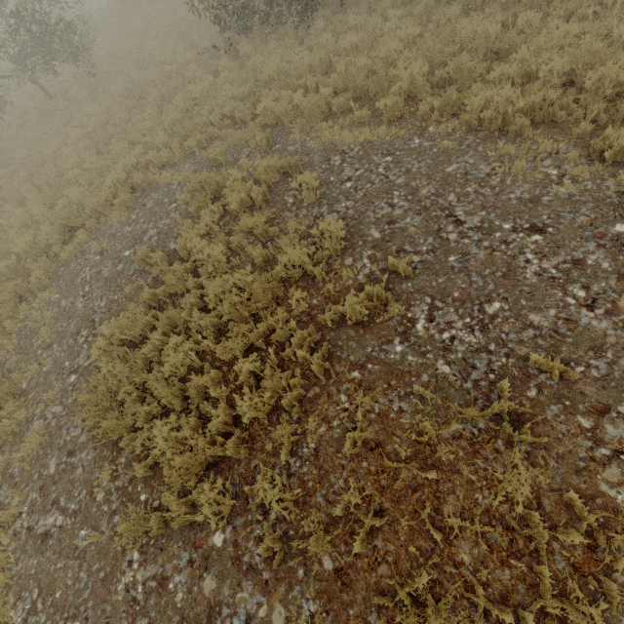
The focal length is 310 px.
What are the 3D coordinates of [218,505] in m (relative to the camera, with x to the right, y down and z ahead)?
(-1.27, 2.64, 4.25)

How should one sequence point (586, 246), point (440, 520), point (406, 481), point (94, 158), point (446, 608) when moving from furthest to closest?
point (94, 158) → point (586, 246) → point (406, 481) → point (440, 520) → point (446, 608)

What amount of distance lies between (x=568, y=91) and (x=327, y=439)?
7.97 m

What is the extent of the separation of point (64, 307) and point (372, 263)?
24.9 ft

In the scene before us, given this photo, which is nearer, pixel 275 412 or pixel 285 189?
pixel 275 412

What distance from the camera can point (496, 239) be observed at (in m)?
5.05

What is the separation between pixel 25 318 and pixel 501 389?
417 inches

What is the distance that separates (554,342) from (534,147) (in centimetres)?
400

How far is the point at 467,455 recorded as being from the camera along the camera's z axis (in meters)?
3.69

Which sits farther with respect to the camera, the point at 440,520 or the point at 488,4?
the point at 488,4

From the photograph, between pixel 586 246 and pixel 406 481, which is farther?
pixel 586 246

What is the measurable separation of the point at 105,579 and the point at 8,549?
79.8 inches

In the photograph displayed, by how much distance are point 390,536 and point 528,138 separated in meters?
6.98

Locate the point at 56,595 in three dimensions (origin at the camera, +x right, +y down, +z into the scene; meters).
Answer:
(-3.53, 3.90, 4.30)

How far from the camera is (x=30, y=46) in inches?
536

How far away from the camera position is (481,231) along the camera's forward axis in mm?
5215

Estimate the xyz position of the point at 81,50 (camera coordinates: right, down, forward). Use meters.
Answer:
(-12.39, -14.07, 16.77)

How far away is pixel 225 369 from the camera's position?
5.31 metres

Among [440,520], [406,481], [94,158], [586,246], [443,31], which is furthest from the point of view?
[94,158]

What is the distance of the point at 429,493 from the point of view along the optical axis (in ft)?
11.9

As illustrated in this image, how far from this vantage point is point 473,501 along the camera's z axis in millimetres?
3461

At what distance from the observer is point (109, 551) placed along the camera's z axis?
14.4 feet

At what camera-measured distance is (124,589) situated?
408 cm
